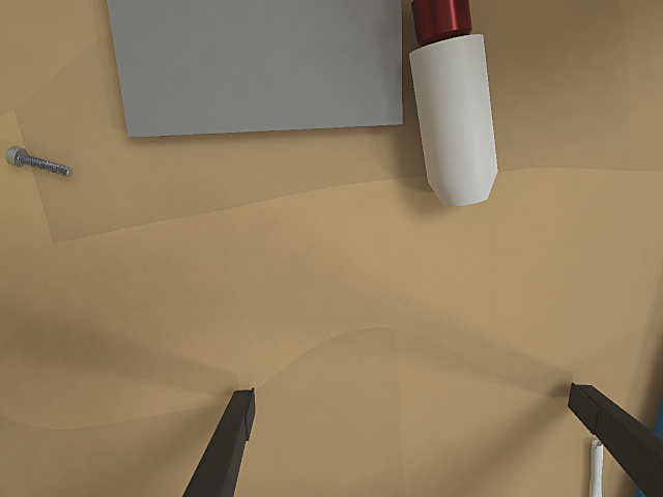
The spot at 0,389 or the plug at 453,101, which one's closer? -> plug at 453,101
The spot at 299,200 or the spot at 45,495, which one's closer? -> spot at 299,200
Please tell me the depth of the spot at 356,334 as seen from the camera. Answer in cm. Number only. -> 14.4
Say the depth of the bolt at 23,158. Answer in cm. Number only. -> 12.6
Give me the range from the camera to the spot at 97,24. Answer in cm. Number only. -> 12.1
